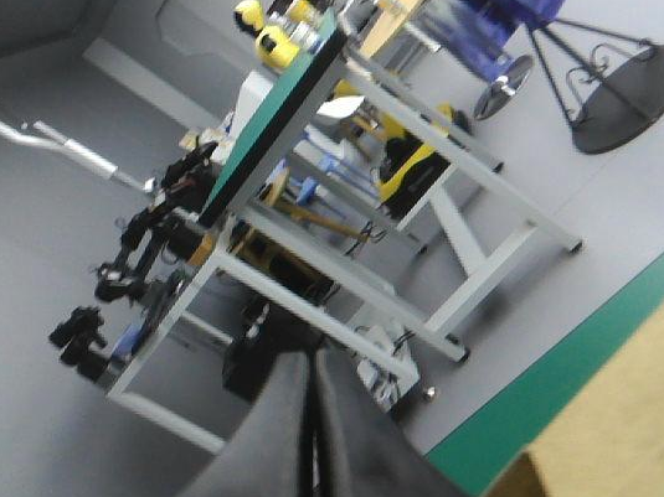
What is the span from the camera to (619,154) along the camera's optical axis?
89.68 inches

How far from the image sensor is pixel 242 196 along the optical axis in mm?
2012

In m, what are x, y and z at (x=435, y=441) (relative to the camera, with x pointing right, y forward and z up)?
(0.361, 2.205, -0.682)

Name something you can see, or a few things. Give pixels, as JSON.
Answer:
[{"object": "box", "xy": [627, 439]}]

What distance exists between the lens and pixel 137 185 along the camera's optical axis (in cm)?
225.0

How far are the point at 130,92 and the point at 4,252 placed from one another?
9.939 ft

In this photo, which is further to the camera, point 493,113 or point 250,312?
point 493,113

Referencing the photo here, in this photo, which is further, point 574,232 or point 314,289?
point 314,289

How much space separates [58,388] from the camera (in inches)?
109.69

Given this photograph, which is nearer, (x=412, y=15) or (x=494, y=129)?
(x=412, y=15)

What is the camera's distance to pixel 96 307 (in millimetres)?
2303

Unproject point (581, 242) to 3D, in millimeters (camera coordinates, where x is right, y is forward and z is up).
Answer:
(858, 2169, 23)

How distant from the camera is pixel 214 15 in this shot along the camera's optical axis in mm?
5532

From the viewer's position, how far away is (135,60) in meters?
5.841

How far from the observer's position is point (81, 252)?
3563mm

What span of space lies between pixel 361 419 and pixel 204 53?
238.31 inches

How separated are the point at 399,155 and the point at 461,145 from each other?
0.542m

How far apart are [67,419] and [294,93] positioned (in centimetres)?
183.0
